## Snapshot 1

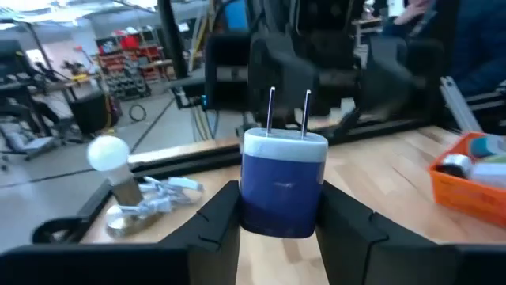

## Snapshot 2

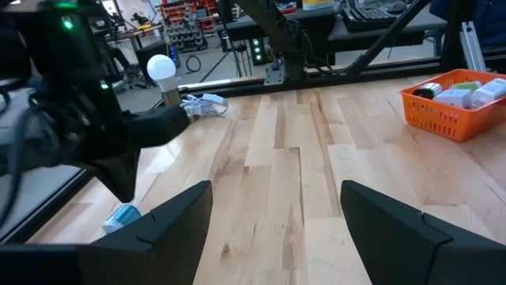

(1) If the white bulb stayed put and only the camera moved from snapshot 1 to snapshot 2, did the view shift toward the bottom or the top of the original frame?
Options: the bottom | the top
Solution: the bottom
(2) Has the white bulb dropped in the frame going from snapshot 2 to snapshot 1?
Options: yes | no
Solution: yes
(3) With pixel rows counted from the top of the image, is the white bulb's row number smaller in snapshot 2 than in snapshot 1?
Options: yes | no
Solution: yes
